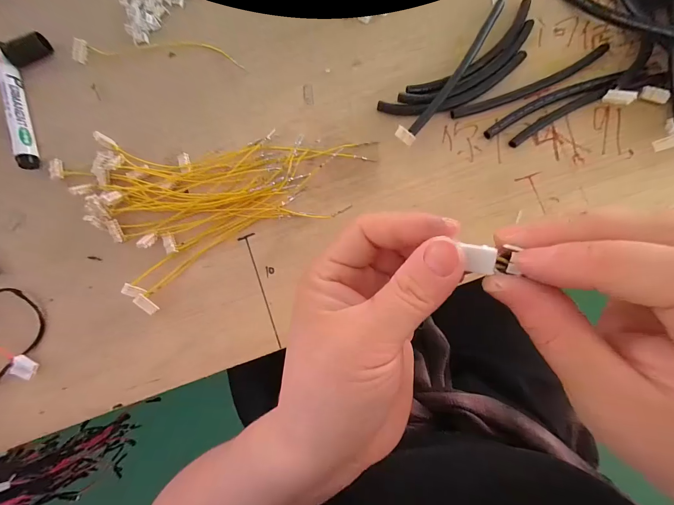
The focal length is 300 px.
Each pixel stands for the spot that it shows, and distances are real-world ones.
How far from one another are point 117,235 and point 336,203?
0.195m

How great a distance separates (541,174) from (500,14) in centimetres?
14.3

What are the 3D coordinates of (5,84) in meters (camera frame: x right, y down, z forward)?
(-0.304, -0.154, 0.274)

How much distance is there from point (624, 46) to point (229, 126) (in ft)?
1.152

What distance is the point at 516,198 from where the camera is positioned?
25.2 centimetres

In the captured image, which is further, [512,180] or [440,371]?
[440,371]

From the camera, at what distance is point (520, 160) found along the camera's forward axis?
255 millimetres

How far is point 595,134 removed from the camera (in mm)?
253

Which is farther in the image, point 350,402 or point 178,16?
point 178,16

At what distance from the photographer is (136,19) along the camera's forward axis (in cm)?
28.0

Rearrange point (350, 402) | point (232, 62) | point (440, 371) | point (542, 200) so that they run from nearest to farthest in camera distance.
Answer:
point (350, 402)
point (542, 200)
point (232, 62)
point (440, 371)

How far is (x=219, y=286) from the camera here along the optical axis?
0.266 m

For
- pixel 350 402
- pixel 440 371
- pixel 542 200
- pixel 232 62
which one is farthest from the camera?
pixel 440 371

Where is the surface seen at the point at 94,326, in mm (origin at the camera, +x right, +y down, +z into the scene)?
(-224, 68, 276)

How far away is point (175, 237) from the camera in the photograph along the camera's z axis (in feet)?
0.864

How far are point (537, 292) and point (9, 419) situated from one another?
1.371ft

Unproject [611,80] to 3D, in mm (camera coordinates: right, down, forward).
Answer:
(225, -141, 245)

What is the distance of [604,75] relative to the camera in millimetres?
248

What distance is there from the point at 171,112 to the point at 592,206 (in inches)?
14.92

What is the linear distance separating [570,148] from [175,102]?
353 millimetres

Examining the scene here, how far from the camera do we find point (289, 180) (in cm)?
26.1

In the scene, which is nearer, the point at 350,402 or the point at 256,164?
the point at 350,402

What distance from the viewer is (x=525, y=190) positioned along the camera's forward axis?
25.3cm
